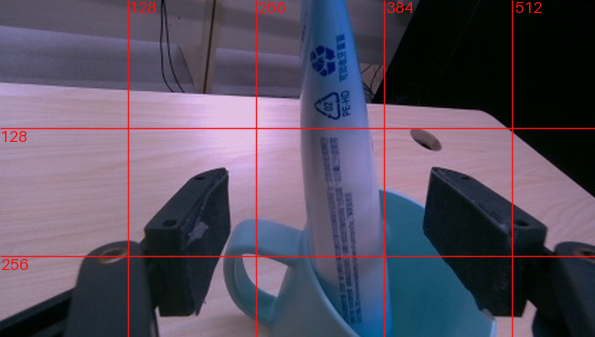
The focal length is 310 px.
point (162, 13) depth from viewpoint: 1.154 m
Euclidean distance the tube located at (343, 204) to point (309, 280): 0.043 m
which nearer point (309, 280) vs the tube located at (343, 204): the tube located at (343, 204)
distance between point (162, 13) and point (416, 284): 1.321 m
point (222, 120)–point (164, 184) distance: 0.108 m
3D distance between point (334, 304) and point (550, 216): 0.419 m
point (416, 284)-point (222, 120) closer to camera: point (416, 284)
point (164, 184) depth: 0.247 m
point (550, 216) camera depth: 0.391 m
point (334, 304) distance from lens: 0.113 m
